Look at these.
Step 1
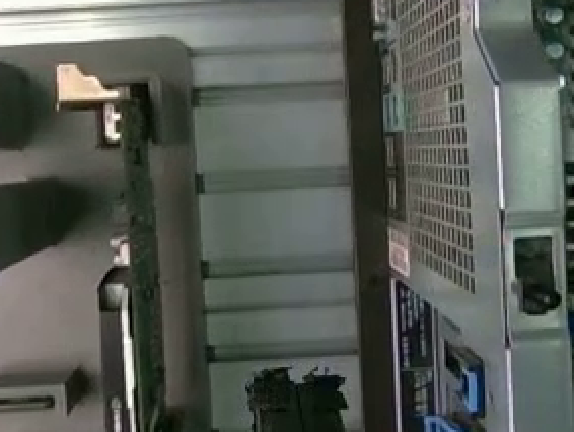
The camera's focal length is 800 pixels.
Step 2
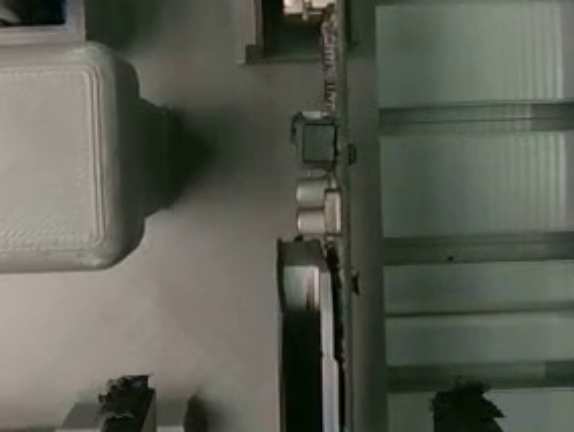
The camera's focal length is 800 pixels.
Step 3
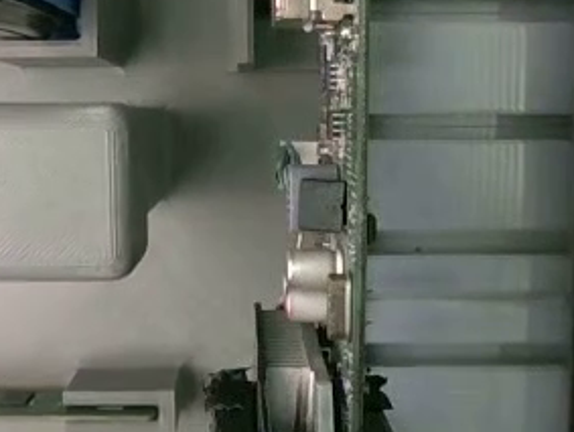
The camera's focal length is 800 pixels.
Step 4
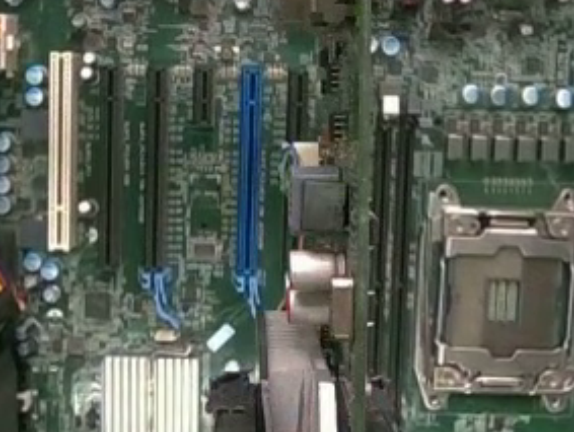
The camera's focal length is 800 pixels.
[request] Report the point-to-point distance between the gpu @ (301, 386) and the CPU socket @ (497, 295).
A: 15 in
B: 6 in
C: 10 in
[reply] C: 10 in
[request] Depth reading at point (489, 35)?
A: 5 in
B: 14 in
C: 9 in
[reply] B: 14 in
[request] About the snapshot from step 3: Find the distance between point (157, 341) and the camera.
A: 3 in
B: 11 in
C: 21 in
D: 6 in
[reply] B: 11 in
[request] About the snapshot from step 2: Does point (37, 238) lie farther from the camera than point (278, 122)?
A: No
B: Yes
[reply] A: No
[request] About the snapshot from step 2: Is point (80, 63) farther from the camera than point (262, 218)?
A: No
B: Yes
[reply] A: No
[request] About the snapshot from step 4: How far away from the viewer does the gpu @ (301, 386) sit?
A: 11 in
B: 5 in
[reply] B: 5 in
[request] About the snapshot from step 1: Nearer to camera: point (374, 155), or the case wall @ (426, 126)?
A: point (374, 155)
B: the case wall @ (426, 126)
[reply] B: the case wall @ (426, 126)
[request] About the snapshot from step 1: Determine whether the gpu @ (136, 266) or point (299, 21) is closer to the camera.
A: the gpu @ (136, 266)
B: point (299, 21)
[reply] A: the gpu @ (136, 266)
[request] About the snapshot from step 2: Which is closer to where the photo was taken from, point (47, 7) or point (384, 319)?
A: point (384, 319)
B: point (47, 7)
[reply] B: point (47, 7)
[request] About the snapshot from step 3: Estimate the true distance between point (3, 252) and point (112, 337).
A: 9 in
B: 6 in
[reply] B: 6 in
